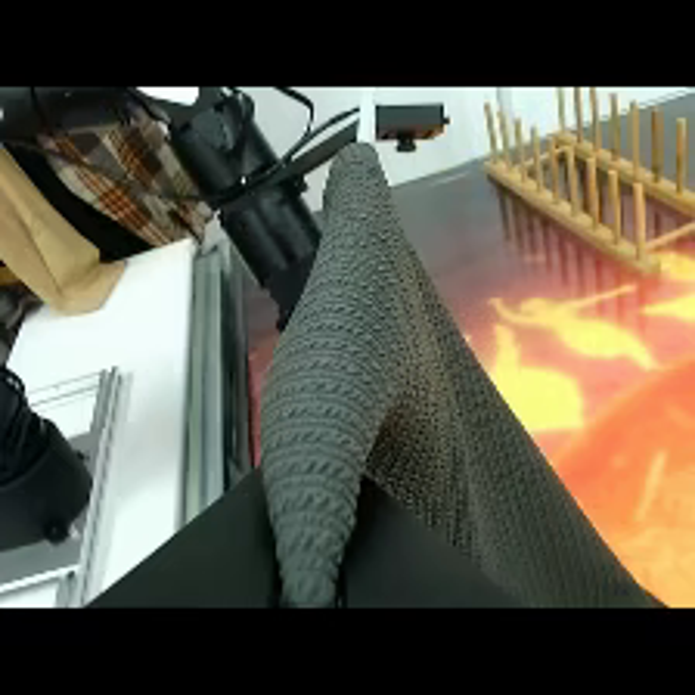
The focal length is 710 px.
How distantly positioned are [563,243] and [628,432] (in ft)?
1.071

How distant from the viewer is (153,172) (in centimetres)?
122.0

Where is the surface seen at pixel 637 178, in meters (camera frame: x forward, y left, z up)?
(0.880, -0.414, 0.256)

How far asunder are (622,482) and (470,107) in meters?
0.726

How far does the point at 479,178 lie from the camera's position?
1039 mm

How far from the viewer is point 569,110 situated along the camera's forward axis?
1060 millimetres

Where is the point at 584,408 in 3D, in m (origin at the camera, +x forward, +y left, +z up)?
(0.631, -0.251, -0.020)

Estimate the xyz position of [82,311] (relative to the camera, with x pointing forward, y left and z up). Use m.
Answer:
(1.103, 0.341, 0.115)

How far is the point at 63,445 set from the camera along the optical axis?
0.712 metres

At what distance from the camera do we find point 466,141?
111.1 centimetres

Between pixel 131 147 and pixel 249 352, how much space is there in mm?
504

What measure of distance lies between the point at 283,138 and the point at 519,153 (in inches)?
14.35

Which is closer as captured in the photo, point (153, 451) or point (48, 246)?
point (153, 451)

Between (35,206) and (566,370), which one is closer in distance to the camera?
(566,370)

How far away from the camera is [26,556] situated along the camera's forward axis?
676 millimetres

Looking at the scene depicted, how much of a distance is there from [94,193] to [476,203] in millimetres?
607

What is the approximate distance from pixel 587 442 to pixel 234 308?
53.5 cm

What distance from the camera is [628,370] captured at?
64.9 centimetres

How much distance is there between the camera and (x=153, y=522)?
678mm

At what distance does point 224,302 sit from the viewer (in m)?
1.010

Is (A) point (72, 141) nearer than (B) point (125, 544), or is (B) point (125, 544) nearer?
(B) point (125, 544)
